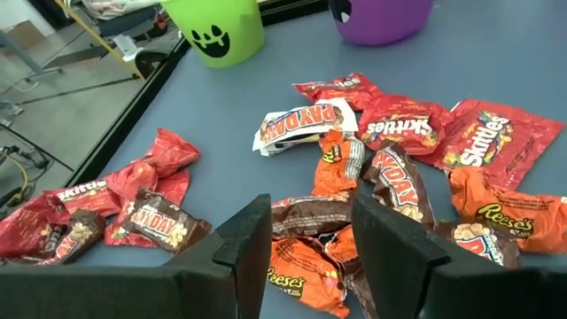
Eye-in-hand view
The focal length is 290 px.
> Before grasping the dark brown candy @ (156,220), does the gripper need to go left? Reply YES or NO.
YES
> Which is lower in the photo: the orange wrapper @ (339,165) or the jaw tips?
the jaw tips
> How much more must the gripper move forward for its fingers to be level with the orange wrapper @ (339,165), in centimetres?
roughly 12 centimetres
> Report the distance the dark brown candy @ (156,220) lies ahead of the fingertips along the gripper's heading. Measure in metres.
roughly 0.12 metres
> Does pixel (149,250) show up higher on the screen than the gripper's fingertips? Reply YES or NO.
NO
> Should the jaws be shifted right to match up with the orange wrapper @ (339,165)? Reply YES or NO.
YES
